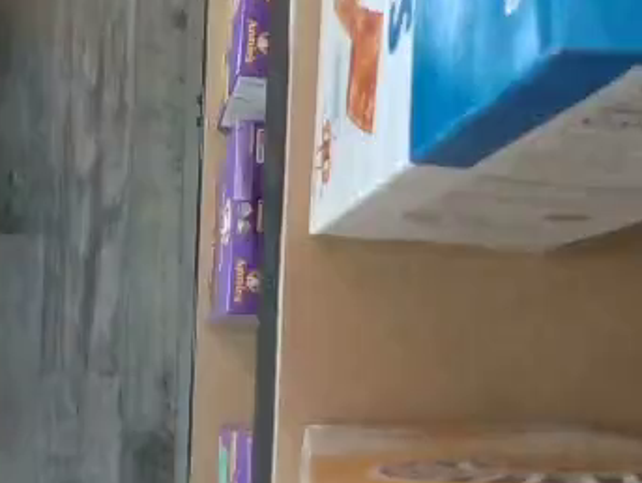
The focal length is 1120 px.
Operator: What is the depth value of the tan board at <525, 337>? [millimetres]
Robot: Approx. 348 millimetres.
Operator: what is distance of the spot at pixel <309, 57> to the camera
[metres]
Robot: Approx. 0.346 metres.
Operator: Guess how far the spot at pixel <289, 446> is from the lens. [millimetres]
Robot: Approx. 334 millimetres.
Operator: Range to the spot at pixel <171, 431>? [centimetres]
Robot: Approx. 104.2 centimetres.
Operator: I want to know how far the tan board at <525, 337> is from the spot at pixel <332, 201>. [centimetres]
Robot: Approx. 8.6 centimetres.
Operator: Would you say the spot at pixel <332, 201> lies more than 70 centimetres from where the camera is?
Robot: No.
